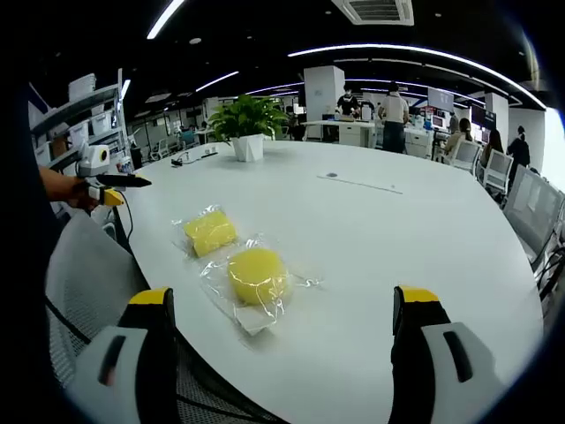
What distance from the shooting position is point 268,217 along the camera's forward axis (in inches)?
16.38

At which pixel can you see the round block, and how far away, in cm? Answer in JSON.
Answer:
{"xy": [257, 275], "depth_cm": 22.3}

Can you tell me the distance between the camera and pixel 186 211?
1.559 ft

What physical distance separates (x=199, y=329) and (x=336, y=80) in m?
6.115

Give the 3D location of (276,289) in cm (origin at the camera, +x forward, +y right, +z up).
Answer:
(21.6, -0.9, -10.1)

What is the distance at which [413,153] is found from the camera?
2320mm

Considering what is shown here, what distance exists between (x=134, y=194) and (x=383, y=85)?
24.596 feet

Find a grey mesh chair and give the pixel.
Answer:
(84, 283)

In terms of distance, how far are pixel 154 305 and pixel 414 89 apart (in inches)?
310.84

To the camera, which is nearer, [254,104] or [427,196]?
[427,196]

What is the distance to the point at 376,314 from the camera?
18.8cm

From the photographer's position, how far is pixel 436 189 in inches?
18.66

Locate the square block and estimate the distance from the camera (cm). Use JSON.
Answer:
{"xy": [209, 231], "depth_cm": 31.9}

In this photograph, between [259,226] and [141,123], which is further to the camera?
[141,123]

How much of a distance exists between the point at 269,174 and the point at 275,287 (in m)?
0.511

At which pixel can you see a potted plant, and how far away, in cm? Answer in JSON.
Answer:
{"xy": [246, 130], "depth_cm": 77.9}

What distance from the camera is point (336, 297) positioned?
223 mm

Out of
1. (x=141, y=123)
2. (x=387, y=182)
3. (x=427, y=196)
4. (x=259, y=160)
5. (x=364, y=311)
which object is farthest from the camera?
(x=141, y=123)

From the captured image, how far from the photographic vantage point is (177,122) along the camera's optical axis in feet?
17.870

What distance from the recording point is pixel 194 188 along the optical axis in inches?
24.79

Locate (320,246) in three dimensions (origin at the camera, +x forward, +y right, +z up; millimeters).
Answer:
(320, 64, -66)
